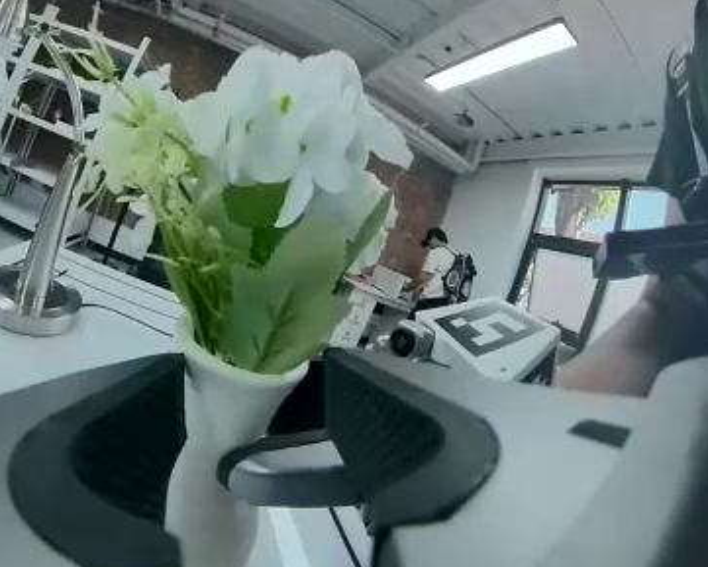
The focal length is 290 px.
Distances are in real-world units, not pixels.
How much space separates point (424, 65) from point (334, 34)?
0.888m

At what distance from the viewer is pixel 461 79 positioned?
1909 mm

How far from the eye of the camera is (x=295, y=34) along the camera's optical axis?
7.318 feet

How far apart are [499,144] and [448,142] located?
65.5 cm

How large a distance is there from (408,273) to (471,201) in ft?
3.884

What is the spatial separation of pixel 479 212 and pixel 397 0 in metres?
2.522

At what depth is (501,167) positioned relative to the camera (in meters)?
3.406

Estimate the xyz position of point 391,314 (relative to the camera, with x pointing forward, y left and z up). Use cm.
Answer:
(377.1, -44.5, -37.6)

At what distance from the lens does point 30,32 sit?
10.4 centimetres

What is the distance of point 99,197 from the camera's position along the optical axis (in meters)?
1.996

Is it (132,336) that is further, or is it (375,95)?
(375,95)

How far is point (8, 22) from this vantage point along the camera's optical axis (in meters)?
0.077

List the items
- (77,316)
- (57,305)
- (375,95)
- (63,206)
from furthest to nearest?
(375,95) > (77,316) > (57,305) > (63,206)

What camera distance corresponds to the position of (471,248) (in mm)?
3588

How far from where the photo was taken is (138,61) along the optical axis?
4.553 ft

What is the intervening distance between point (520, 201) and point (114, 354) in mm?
3680

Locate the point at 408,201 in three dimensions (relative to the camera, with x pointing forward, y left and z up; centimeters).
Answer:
(367.1, -70.1, 97.9)

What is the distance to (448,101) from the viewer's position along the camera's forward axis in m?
2.817

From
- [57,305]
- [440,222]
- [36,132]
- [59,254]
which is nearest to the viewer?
[57,305]

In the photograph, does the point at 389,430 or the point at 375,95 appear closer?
the point at 389,430

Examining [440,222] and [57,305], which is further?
[440,222]

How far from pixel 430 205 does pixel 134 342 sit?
151.94 inches

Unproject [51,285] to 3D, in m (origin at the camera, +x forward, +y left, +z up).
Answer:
(0.286, 0.416, -0.032)
